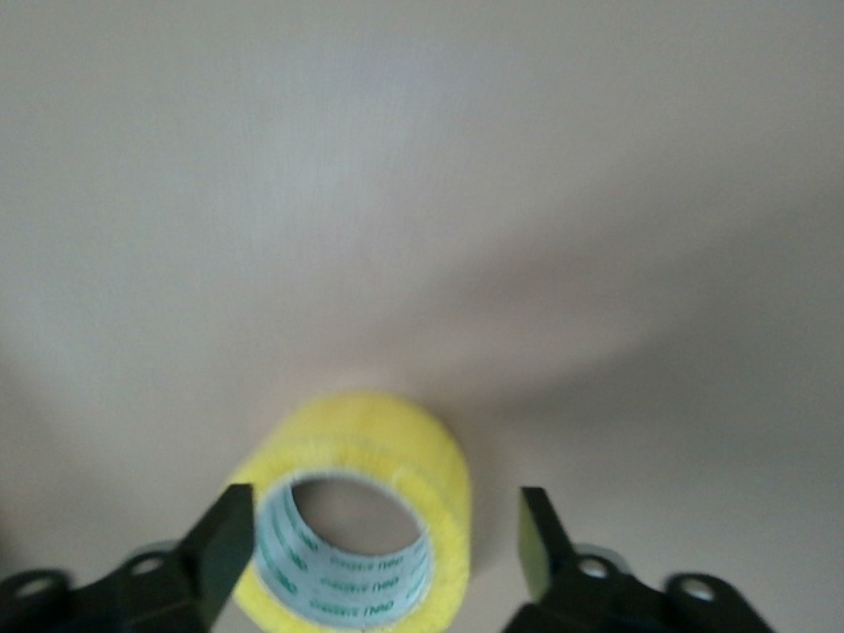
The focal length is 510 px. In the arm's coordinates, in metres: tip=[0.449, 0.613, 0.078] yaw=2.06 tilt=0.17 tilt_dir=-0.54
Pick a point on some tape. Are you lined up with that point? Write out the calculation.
Tape: at (394, 462)
Spot straight below the gripper: (411, 448)
Gap right in the image ≈ -0.004 m
Gap up in the image ≈ -0.001 m
Image right, in the arm's axes = (cos(yaw), sin(yaw)) = (cos(2.06), sin(2.06)) = (-0.470, 0.883)
Image up, in the arm's axes = (-sin(yaw), cos(yaw)) = (-0.883, -0.470)
Move = gap right × image right + gap up × image up = -0.004 × (-0.470, 0.883) + (-0.001) × (-0.883, -0.470) = (0.003, -0.003) m
Goal = tip + move = (0.449, 0.613) + (0.003, -0.003) = (0.452, 0.610) m
Distance to move = √(0.003² + (-0.003)²) = 0.004 m
Lined up (within 0.02 m)? 0.004 < 0.02, so yes
